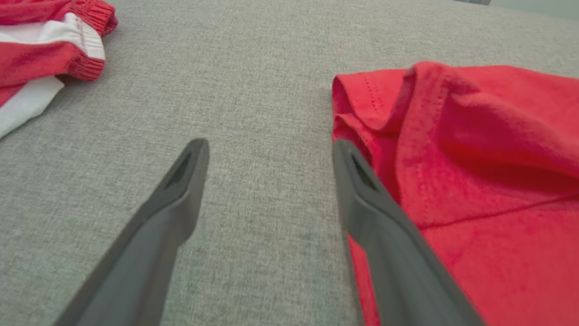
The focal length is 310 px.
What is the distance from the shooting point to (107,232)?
0.12 metres

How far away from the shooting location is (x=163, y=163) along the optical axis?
146 mm

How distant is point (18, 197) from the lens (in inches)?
4.98

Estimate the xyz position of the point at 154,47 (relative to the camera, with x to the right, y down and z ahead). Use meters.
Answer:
(-0.094, -0.080, 0.201)

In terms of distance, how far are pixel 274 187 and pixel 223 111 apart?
56 mm

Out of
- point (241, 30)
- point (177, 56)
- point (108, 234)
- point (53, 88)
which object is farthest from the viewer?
point (241, 30)

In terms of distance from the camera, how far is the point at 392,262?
0.07m

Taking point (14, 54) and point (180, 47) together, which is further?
point (180, 47)

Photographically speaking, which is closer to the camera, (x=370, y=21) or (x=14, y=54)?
(x=14, y=54)

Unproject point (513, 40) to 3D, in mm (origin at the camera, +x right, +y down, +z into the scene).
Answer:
(184, -101, 260)

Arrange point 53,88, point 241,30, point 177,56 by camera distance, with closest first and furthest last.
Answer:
point 53,88, point 177,56, point 241,30

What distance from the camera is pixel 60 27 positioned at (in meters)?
0.14

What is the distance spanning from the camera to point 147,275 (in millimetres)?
65

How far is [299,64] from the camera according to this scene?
20.3cm

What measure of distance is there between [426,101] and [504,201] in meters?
0.05

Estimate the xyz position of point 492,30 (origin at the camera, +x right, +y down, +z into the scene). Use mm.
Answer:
(175, -115, 272)

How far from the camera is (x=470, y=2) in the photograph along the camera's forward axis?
1.986 ft

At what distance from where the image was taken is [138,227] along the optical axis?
2.76 inches

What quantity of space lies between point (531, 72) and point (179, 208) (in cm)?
20.3

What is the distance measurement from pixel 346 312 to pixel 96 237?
0.335 ft

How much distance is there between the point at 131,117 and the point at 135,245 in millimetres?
115

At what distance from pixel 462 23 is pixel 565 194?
0.19m

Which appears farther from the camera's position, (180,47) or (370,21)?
(370,21)
